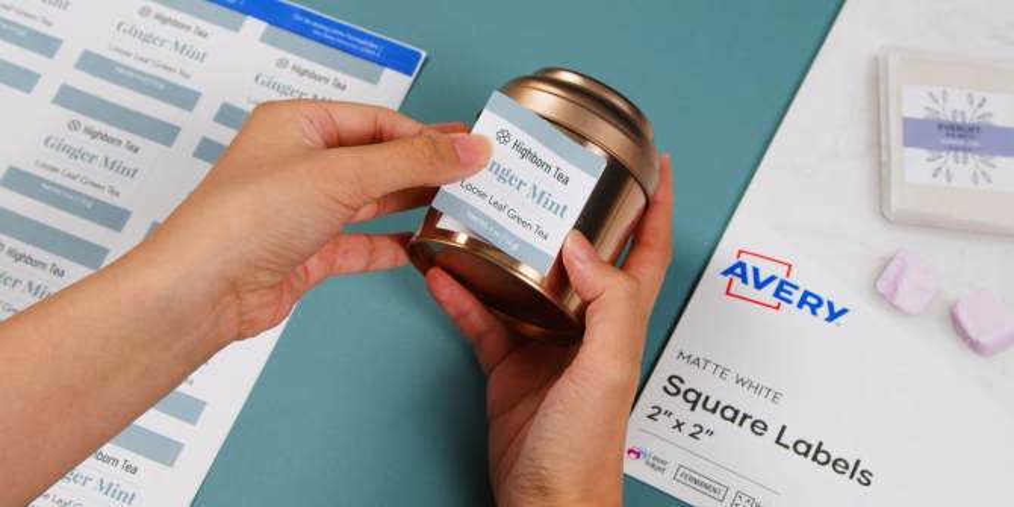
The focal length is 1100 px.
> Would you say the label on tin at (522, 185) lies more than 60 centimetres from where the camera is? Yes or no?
No.
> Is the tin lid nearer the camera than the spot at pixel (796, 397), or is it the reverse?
tin lid
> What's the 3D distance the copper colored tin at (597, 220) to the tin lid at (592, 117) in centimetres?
3.9
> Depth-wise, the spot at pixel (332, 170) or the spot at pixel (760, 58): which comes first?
spot at pixel (332, 170)
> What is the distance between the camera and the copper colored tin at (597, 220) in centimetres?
41.9
